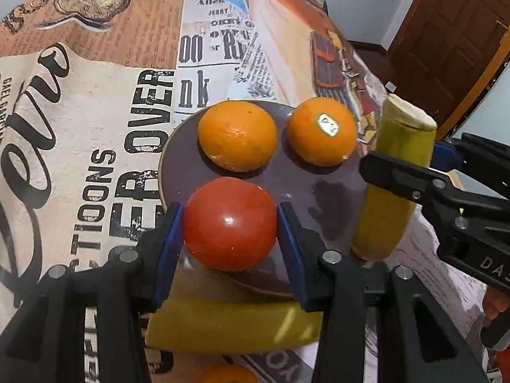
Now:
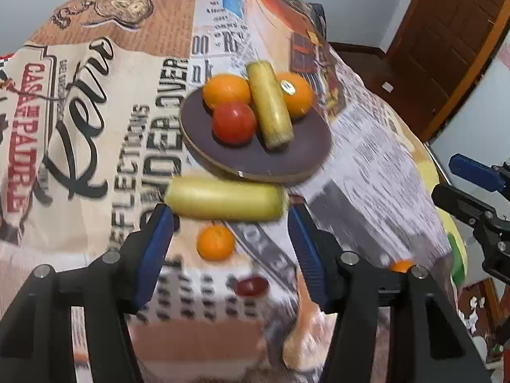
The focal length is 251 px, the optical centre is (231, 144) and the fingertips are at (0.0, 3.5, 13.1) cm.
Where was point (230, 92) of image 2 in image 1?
[243, 137]
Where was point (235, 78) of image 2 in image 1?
[249, 111]
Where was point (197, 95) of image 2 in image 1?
[187, 131]
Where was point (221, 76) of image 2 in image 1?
[225, 107]
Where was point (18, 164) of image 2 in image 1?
out of view
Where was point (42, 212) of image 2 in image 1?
out of view
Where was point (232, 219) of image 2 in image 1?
[251, 353]
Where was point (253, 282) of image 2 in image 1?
out of view
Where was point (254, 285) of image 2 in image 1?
out of view
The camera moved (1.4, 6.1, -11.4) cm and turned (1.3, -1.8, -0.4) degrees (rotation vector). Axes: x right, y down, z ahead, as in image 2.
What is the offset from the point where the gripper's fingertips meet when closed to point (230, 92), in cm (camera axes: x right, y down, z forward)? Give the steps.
Match in image 1: (243, 137)
Lens distortion: small
Without the rotation = (243, 137) rotated by (-1.3, 1.8, 0.4) degrees = (251, 143)
Parallax in y = 143 − 92 = 51 px
Pixels from centre = 143 − 144 = -1 px
Depth = (focal length × move down − pixels from centre × move ahead) ÷ parallax = (251 × 6.1 − (-1) × (-11.4)) ÷ 51 = (1531.1 − 11.4) ÷ 51 = 1519.7 ÷ 51 = 29.8 cm
Right of the camera ≈ -0.2 cm
Down from the camera ≈ -6.3 cm
Offset = (right, down, depth) − fingertips = (-0.2, -6.3, 29.8) − (0.0, 3.5, 13.1) = (-0.2, -9.8, 16.7) cm
Between the fingers? no
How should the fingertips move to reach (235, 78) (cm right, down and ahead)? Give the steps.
Match in image 1: (249, 111)
Lens distortion: small
Without the rotation = (249, 111) rotated by (-1.3, 1.8, 0.4) degrees = (257, 117)
Parallax in y = 117 − 78 = 39 px
Pixels from centre = 117 − 144 = -27 px
Depth = (focal length × move down − pixels from centre × move ahead) ÷ parallax = (251 × 6.1 − (-27) × (-11.4)) ÷ 39 = (1531.1 − 307.8) ÷ 39 = 1223.3 ÷ 39 = 31.4 cm
Right of the camera ≈ 0.6 cm
Down from the camera ≈ -8.4 cm
Offset = (right, down, depth) − fingertips = (0.6, -8.4, 31.4) − (0.0, 3.5, 13.1) = (0.6, -11.9, 18.3) cm
Between the fingers? no
